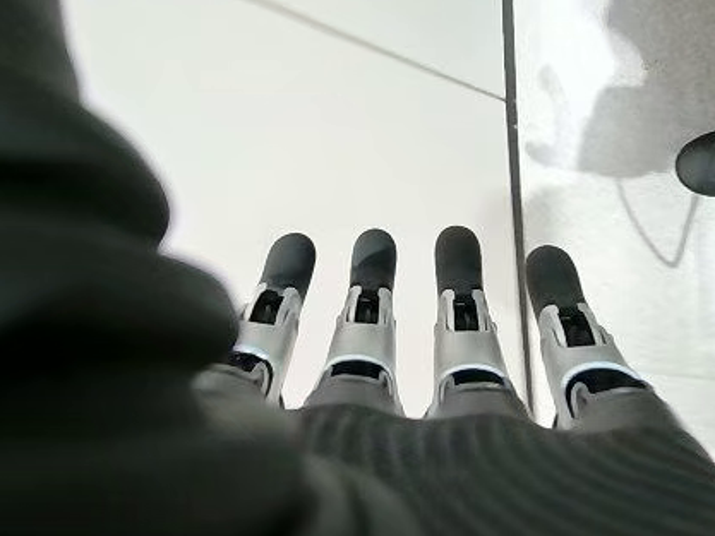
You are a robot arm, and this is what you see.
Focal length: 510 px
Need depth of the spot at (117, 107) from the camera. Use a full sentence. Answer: The estimated depth of the spot at (117, 107) from the camera is 8.1 inches.
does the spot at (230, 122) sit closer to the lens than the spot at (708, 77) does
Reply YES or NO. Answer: YES
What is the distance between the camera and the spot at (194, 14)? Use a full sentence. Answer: The range from the camera to the spot at (194, 14) is 9.1 inches.
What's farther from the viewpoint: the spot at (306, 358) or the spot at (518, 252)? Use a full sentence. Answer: Between the spot at (306, 358) and the spot at (518, 252), the object deeper in the scene is the spot at (518, 252).
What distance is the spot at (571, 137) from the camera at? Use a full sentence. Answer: The distance from the camera to the spot at (571, 137) comes out to 20.7 inches.
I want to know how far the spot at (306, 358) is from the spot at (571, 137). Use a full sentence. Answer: The vector from the spot at (306, 358) to the spot at (571, 137) has a length of 15.6 inches.
